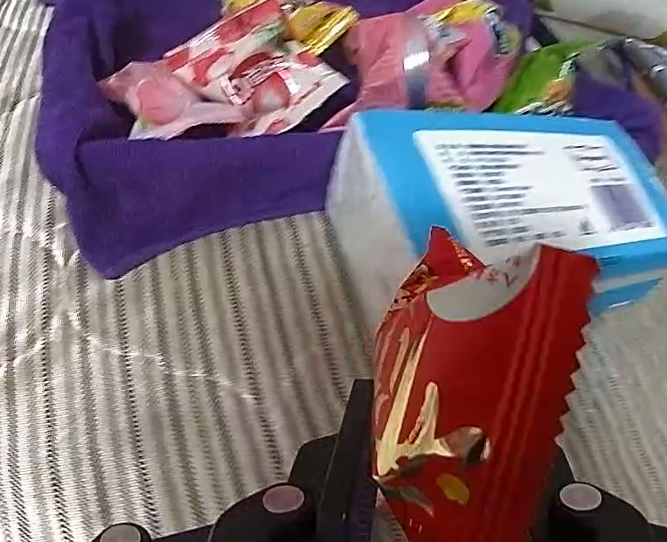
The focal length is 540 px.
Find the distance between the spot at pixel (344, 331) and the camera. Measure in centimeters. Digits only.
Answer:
21.9
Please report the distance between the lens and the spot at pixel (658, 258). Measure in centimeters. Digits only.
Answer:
21.2
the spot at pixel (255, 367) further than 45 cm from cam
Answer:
No.
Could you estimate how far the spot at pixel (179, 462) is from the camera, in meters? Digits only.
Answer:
0.174
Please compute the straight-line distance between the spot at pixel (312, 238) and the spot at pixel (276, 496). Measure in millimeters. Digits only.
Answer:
169
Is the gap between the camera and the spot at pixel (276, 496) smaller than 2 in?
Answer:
No.
